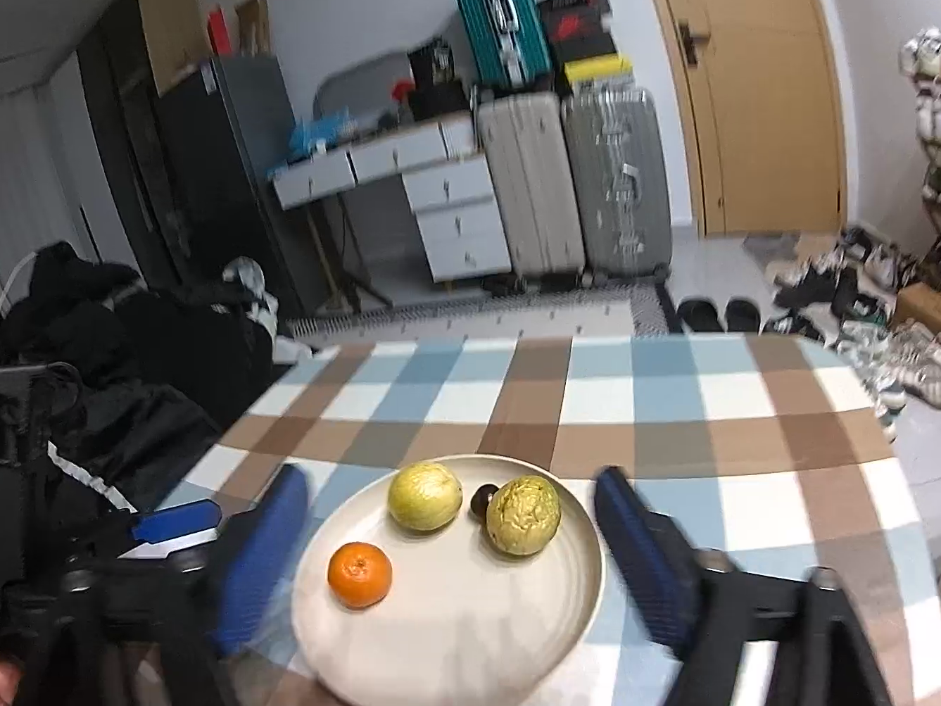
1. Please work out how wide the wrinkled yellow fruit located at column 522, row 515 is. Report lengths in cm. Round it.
5 cm
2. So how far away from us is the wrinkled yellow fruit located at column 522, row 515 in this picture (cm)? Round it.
24 cm
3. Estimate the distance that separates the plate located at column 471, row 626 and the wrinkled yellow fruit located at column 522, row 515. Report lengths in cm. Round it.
8 cm
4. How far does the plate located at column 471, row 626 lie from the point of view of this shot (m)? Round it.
0.22 m
